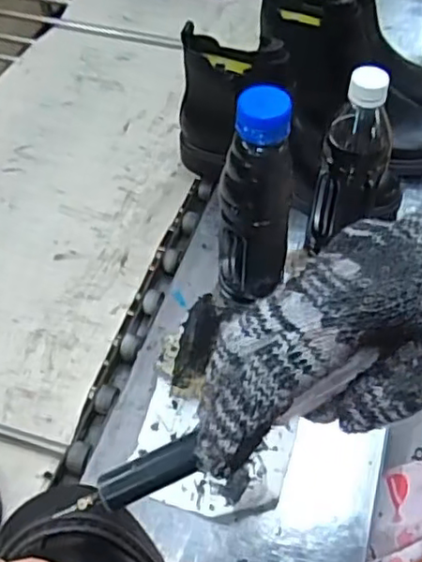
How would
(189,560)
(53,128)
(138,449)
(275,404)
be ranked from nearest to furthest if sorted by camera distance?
1. (275,404)
2. (189,560)
3. (138,449)
4. (53,128)

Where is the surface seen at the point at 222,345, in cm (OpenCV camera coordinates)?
(0.6, 3.0, 30.4)

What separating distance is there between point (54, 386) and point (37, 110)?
0.413 metres

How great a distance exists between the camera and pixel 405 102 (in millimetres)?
708

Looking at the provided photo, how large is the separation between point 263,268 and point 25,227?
305 mm

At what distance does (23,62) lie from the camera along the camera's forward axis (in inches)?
36.59

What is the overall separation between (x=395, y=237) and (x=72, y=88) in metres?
0.697

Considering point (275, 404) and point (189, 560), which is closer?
point (275, 404)

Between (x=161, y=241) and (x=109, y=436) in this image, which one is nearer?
(x=109, y=436)

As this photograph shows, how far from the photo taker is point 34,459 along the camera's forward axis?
0.578m

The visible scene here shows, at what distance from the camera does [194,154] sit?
0.713 meters

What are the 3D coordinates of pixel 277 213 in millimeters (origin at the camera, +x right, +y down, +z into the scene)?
(55, -57, 529)

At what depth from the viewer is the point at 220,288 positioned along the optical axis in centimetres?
62.0

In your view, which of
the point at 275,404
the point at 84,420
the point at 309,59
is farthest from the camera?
the point at 309,59

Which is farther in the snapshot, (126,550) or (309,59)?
(309,59)

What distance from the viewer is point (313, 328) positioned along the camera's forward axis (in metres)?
0.269

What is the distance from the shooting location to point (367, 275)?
276 millimetres

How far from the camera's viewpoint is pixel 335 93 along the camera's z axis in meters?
0.716

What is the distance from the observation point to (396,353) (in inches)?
10.83

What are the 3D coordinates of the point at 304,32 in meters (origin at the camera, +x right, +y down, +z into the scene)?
(0.099, -0.263, 0.665)

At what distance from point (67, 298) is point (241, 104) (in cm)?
30.1

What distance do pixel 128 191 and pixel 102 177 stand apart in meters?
0.043

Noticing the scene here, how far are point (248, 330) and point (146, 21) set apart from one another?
81.0 cm
